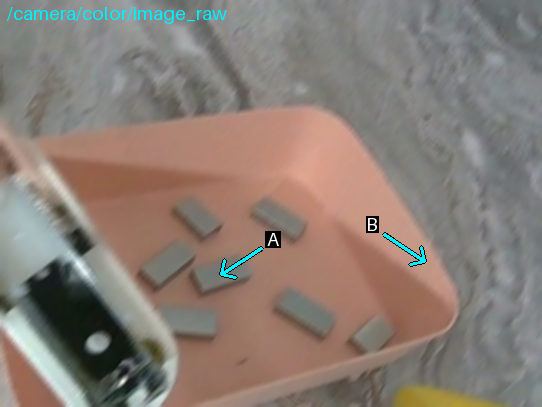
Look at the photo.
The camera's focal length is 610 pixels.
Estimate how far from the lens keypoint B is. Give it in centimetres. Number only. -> 27.7
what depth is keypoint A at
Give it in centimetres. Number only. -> 28.1
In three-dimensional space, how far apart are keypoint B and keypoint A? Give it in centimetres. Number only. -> 9.0
